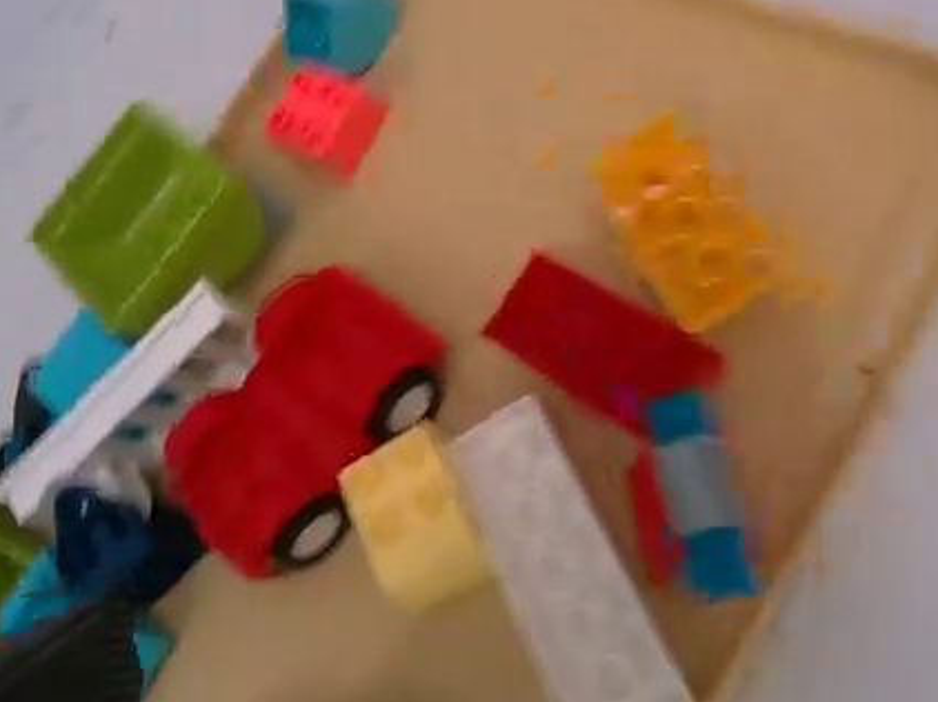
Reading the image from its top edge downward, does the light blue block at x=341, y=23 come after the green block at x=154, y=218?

no

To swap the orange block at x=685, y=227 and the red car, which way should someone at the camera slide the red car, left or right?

right

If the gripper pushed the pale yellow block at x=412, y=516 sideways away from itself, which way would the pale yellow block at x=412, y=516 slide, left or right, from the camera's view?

left

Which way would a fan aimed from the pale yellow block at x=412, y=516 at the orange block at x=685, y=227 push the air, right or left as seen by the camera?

right

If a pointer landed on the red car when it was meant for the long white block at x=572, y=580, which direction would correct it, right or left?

right

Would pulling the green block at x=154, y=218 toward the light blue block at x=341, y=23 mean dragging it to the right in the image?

yes

